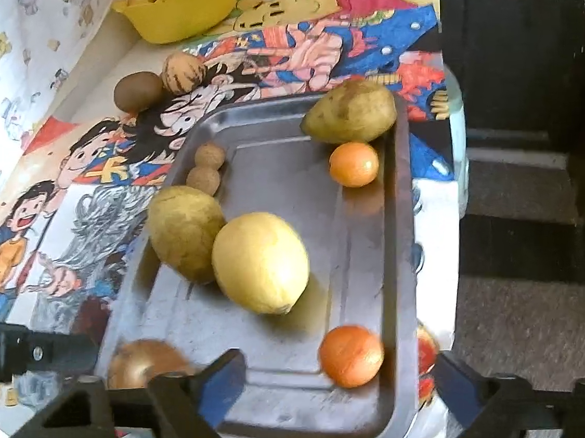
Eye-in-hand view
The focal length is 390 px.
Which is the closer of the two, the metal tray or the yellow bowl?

metal tray

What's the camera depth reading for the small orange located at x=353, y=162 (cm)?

26.0

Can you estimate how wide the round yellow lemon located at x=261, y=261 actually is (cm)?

5.6

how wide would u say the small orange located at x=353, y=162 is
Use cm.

3.4

